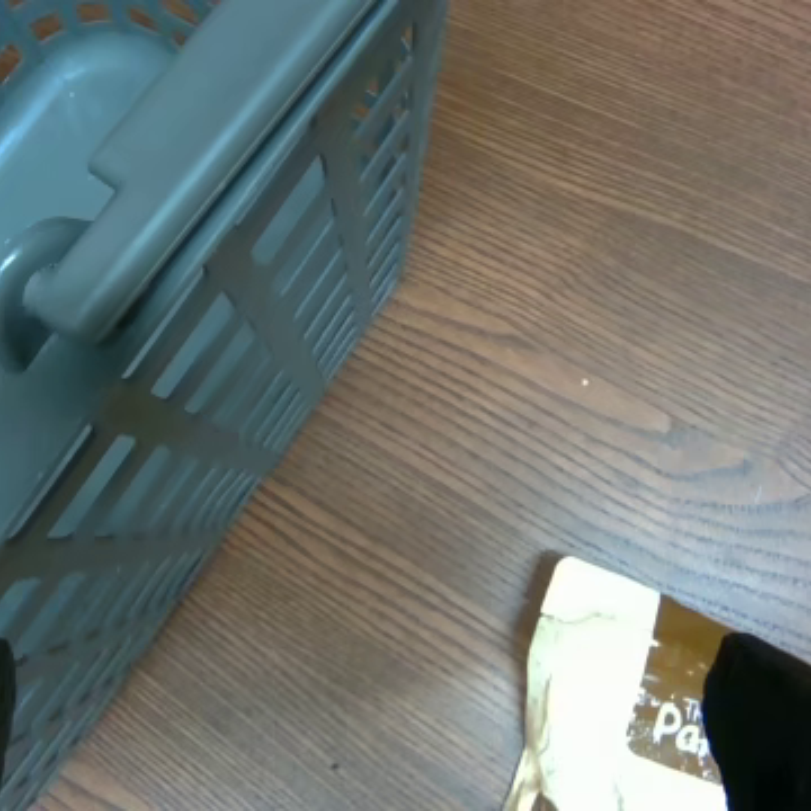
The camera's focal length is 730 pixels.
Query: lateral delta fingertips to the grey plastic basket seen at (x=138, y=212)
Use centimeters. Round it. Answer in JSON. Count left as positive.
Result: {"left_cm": 3}
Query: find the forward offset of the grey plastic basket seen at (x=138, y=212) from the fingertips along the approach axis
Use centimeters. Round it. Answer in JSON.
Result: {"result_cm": 4}
